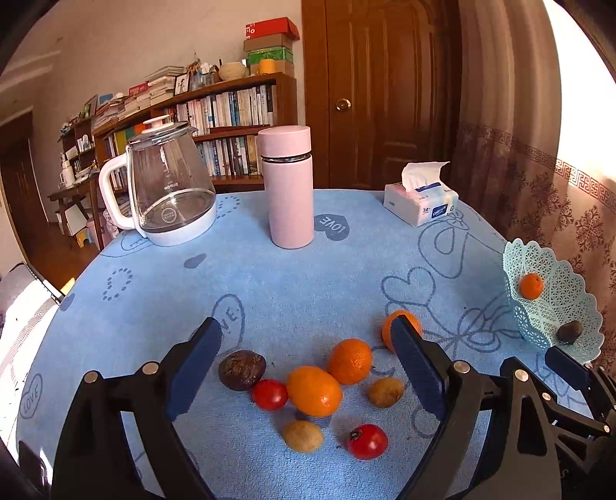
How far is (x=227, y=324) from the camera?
0.230 m

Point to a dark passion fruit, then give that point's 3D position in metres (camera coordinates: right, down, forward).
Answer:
(241,370), at (-0.050, 0.092, 0.165)

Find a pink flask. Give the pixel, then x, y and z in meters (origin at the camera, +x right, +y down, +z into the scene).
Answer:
(289, 189), at (-0.020, -0.080, 0.284)

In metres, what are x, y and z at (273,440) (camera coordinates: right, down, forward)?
(-0.024, 0.143, 0.139)

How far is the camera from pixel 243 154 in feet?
3.731

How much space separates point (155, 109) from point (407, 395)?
1.597m

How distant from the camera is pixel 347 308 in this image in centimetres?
24.6

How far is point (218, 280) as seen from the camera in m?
0.278

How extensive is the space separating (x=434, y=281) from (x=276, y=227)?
223mm

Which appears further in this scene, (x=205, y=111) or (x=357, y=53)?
(x=205, y=111)

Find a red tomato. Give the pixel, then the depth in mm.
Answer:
(270,394), 154 mm

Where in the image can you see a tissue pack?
(422, 204)

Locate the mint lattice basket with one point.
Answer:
(569, 281)

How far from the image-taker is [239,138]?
109.0cm

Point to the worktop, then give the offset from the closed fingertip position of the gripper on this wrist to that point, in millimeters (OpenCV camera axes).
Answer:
[308,281], offset (4, -2, 148)

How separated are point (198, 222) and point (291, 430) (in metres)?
0.327

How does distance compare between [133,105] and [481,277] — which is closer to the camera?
[481,277]

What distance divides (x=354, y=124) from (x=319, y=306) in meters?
1.141

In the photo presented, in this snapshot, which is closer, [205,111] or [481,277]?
[481,277]

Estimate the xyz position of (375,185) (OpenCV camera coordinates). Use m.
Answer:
(0.393, -0.385, 1.251)

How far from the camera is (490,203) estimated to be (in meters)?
0.709

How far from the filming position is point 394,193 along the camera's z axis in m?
0.396

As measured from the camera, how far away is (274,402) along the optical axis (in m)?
0.152
